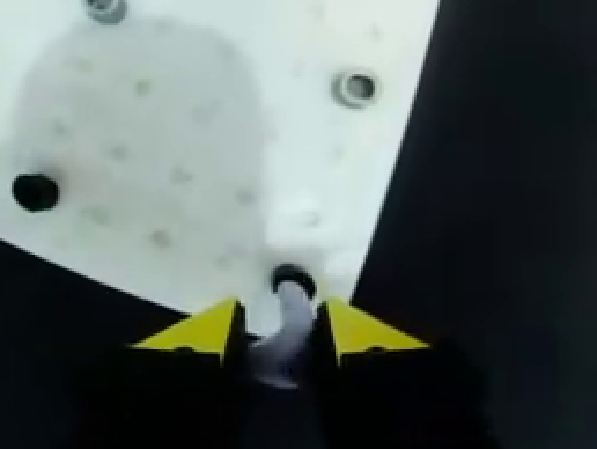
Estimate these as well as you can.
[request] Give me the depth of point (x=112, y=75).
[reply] Point (x=112, y=75) sits 0.135 m from the camera.
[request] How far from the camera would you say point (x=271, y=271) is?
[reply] Point (x=271, y=271) appears at a camera distance of 0.148 m.
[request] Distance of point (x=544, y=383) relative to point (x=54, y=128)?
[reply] The real-world distance between point (x=54, y=128) and point (x=544, y=383) is approximately 0.201 m.
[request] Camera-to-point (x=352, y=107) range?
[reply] From the lens, point (x=352, y=107) is about 0.146 m away.
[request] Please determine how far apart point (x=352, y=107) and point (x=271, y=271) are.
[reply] The distance from point (x=352, y=107) to point (x=271, y=271) is 0.056 m.
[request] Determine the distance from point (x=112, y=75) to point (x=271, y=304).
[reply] As the crow flies, point (x=112, y=75) to point (x=271, y=304) is 0.084 m.
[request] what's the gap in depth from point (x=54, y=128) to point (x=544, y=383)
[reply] Subtracting the depth of point (x=54, y=128) from that of point (x=544, y=383) gives 0.040 m.
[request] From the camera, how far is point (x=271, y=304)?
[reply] The image puts point (x=271, y=304) at a depth of 0.149 m.
